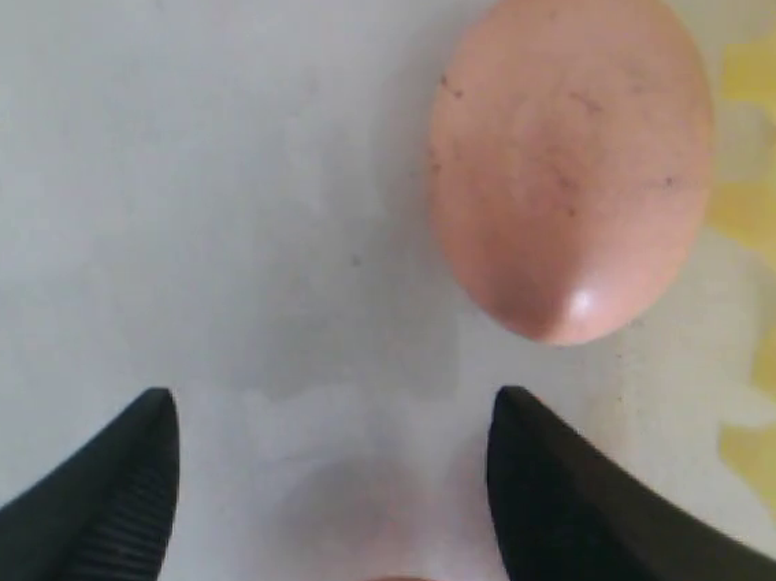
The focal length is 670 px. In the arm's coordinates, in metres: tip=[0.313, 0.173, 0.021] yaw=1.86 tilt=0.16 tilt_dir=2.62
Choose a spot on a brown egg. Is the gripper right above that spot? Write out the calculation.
Brown egg: pixel (572, 130)
Where the gripper would land: (324, 380)
Gap right in the picture ≈ 0.032 m
Gap up in the picture ≈ 0.054 m
Picture right, in the arm's axes = (cos(yaw), sin(yaw)) = (cos(1.86), sin(1.86)) = (-0.285, 0.958)
Picture up, in the arm's axes = (-sin(yaw), cos(yaw)) = (-0.958, -0.285)
Move = gap right × picture right + gap up × picture up = 0.032 × (-0.285, 0.958) + 0.054 × (-0.958, -0.285) = (-0.061, 0.015) m
Target = tip + move = (0.313, 0.173) + (-0.061, 0.015) = (0.252, 0.188) m
Length of the move = √((-0.061)² + 0.015²) = 0.063 m
Lined up (within 0.02 m)? 0.063 ≥ 0.02, so no
